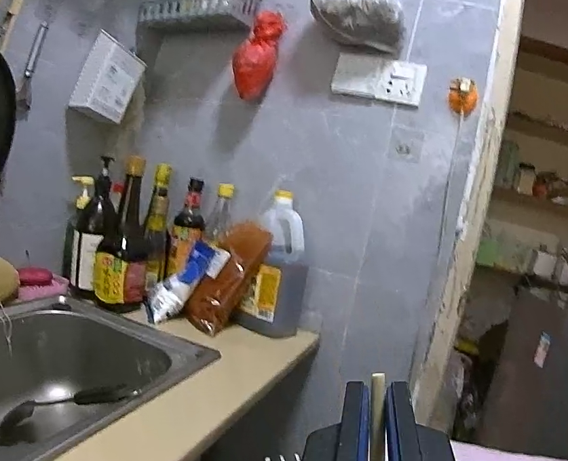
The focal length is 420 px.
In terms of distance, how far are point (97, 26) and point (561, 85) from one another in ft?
6.915

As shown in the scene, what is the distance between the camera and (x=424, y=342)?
0.727m

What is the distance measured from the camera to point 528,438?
0.956 metres

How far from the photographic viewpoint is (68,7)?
651mm

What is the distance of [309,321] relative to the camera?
79.6 cm

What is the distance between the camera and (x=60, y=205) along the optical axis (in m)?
0.780

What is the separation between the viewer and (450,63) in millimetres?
712

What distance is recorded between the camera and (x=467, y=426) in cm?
150.6

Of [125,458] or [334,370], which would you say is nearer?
[125,458]

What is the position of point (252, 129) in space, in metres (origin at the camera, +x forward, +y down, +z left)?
(0.844, -0.208, 0.069)

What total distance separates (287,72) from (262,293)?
0.446 m

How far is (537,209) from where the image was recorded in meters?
1.814

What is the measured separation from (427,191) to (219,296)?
1.353 feet

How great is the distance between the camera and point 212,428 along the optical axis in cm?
40.2

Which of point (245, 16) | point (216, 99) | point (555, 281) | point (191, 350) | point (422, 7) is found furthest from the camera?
point (555, 281)

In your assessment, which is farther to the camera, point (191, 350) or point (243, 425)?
point (243, 425)

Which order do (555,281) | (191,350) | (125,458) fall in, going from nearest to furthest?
(125,458)
(191,350)
(555,281)

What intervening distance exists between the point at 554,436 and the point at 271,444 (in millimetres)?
838

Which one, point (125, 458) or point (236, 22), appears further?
point (236, 22)

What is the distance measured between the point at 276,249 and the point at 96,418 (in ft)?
1.445

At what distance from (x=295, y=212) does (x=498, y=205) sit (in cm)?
153.9

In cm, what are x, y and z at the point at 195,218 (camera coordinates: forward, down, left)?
(83.4, -2.6, 18.1)

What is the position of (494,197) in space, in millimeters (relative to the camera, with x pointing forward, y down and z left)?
(1890, -187, -1032)
